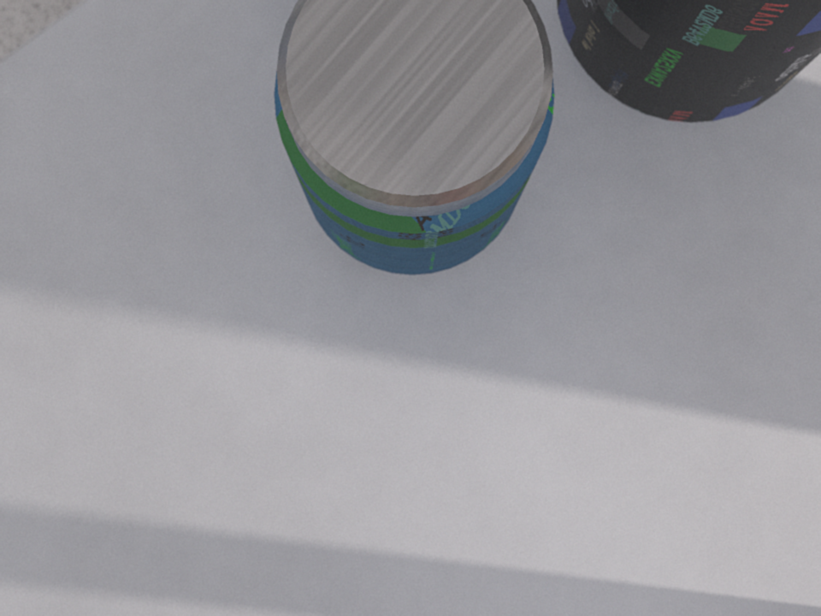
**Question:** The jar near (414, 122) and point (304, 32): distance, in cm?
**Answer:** 2.9

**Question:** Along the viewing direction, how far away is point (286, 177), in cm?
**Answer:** 34.8

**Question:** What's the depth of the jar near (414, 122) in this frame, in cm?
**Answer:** 25.0

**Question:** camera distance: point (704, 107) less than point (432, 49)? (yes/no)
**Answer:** no

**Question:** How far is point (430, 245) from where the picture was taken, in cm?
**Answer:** 28.8

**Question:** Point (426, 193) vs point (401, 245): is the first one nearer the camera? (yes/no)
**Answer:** yes

